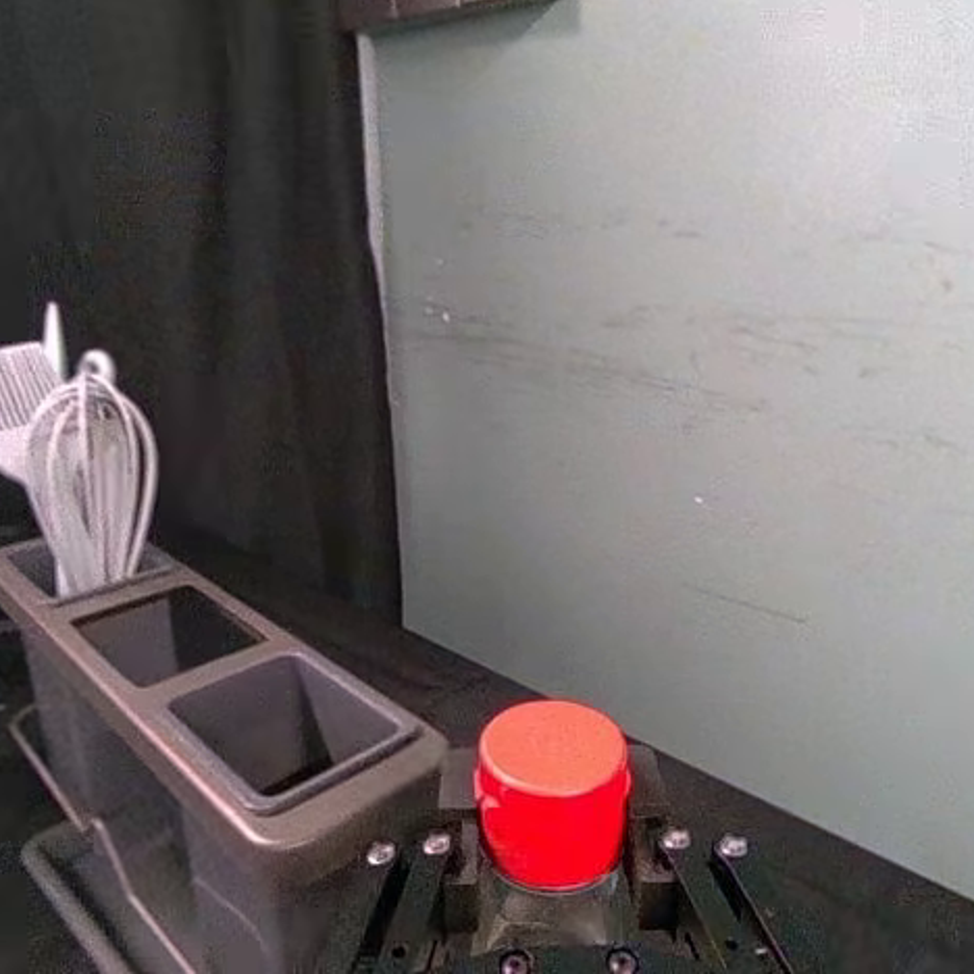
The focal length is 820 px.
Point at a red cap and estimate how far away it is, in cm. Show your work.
Position in the image: (550, 775)
Opposite edges: (552, 702), (552, 889)
Span in the image = 889 - 702 = 187 px
Real span ≈ 3.0 cm
Depth = focal length * real span / span in the image = 820 * 3.0 / 187 = 13.2 cm
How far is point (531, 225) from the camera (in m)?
0.801
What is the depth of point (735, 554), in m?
0.746
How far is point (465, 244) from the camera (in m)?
0.864
